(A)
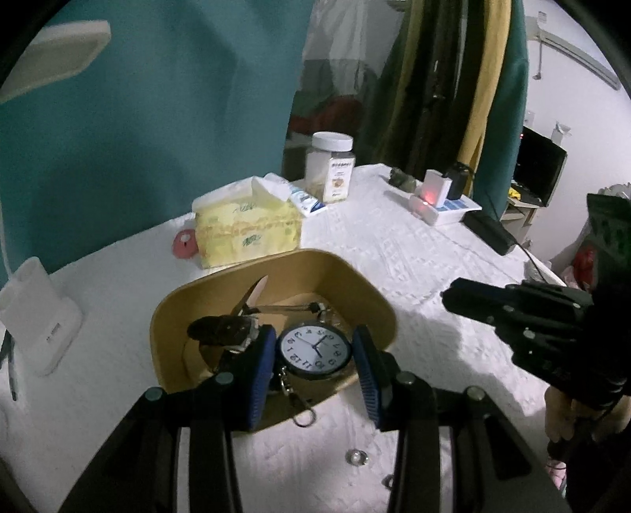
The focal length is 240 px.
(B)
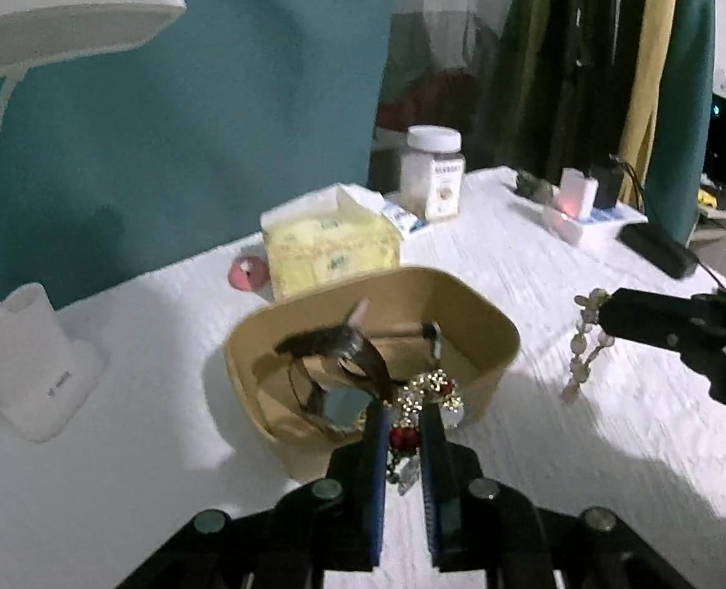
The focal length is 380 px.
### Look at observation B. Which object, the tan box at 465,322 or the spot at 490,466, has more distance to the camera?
the tan box at 465,322

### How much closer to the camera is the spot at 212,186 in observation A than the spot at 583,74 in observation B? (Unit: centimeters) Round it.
48 cm

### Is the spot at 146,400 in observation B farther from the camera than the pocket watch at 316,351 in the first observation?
yes

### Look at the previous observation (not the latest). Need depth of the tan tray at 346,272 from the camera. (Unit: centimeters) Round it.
21 cm

